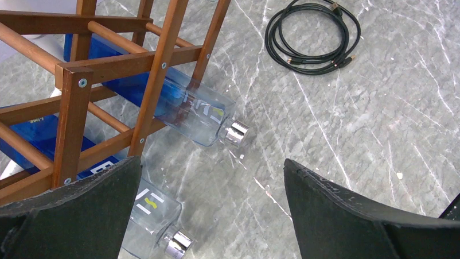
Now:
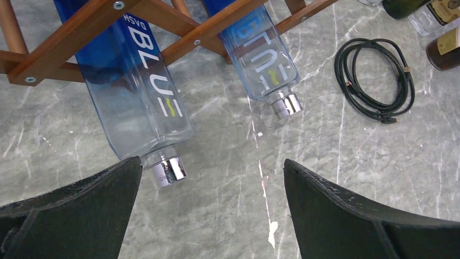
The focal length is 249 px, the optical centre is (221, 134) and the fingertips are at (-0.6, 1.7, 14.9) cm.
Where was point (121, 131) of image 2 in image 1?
[131, 241]
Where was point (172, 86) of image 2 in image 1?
[146, 183]
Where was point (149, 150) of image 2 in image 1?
[156, 240]
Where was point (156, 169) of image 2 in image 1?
[169, 249]
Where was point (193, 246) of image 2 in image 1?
out of view
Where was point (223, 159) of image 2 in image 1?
[225, 196]
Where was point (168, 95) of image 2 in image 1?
[145, 194]
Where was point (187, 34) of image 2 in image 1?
[131, 141]
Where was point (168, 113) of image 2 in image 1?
[150, 209]
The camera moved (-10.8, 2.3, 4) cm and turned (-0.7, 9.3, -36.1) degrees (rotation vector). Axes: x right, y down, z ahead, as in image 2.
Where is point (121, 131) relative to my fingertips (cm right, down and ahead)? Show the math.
Same point in image 1: (131, 241)
Lens distortion: small
Without the rotation = (131, 241) rotated by (0.7, -9.3, 36.1) degrees = (34, 154)
Shift in x = 34 − 121 = -87 px
Pixels from centre = 34 − 221 = -187 px
Depth = (focal length × move right − pixels from centre × move ahead) ÷ shift = (249 × (-10.8) − (-187) × 4) ÷ (-87) = (-2689.2 − (-748)) ÷ (-87) = -1941.2 ÷ (-87) = 22.3 cm
Right of the camera = (x − centre x) × depth ÷ focal length = (121 − 221) × 22.3 ÷ 249 = -9.0 cm
Down from the camera = (y − centre y) × depth ÷ focal length = (131 − 134) × 22.3 ÷ 249 = -0.3 cm
From the fingertips = (right, down, depth) − fingertips = (-9.0, -0.3, 22.3) − (-0.6, 1.7, 14.9) = (-8.4, -2.0, 7.4) cm
If I closed now, would that point be between the fingertips? no
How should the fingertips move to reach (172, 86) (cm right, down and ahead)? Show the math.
Same point in image 1: (146, 183)
Lens distortion: small
Without the rotation = (146, 183) rotated by (0.7, -9.3, 36.1) degrees = (87, 113)
Shift in x = 87 − 172 = -85 px
Pixels from centre = 87 − 221 = -134 px
Depth = (focal length × move right − pixels from centre × move ahead) ÷ shift = (249 × (-10.8) − (-134) × 4) ÷ (-85) = (-2689.2 − (-536)) ÷ (-85) = -2153.2 ÷ (-85) = 25.3 cm
Right of the camera = (x − centre x) × depth ÷ focal length = (172 − 221) × 25.3 ÷ 249 = -5.0 cm
Down from the camera = (y − centre y) × depth ÷ focal length = (86 − 134) × 25.3 ÷ 249 = -4.9 cm
From the fingertips = (right, down, depth) − fingertips = (-5.0, -4.9, 25.3) − (-0.6, 1.7, 14.9) = (-4.4, -6.6, 10.4) cm
If I closed now, would that point be between the fingertips? no
